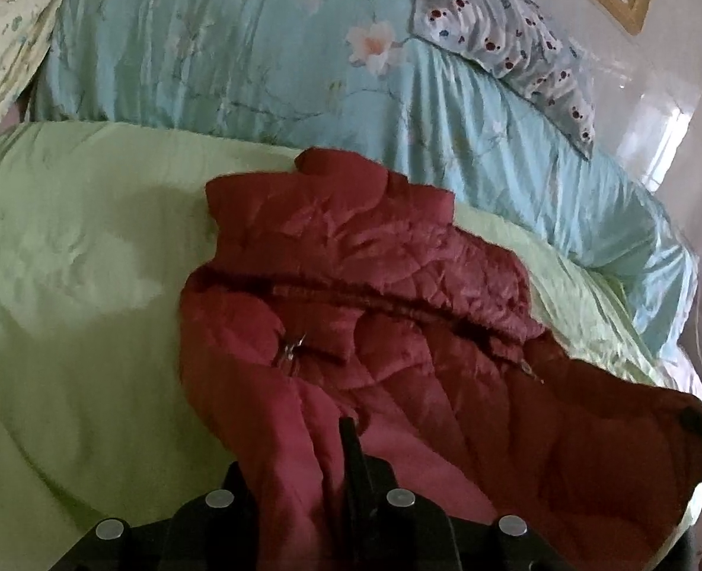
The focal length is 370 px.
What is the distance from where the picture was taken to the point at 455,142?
61.7 centimetres

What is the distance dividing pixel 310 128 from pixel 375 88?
5.10 inches

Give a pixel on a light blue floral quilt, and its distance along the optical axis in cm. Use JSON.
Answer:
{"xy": [243, 48], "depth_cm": 49.4}

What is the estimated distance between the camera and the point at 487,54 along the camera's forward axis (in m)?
0.547

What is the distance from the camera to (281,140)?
594mm

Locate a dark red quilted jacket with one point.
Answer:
(410,333)

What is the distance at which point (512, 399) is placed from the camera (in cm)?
29.2

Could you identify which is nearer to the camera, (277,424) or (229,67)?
(277,424)

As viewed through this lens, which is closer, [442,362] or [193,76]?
[442,362]

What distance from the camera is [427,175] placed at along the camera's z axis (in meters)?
0.651

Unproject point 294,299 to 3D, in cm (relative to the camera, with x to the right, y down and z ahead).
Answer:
(-4.2, 1.0, 27.4)

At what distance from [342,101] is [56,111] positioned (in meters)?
0.497

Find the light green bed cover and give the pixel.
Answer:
(25, 308)

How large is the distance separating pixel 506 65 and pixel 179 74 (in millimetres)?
581

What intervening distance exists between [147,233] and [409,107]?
47.0cm

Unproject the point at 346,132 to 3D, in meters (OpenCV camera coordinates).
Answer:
(-0.002, -0.263, 0.595)

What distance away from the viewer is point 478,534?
6.8 cm

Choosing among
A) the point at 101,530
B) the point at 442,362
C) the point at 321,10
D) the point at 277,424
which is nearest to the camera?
the point at 101,530

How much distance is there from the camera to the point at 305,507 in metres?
0.077

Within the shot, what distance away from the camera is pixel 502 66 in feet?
1.846
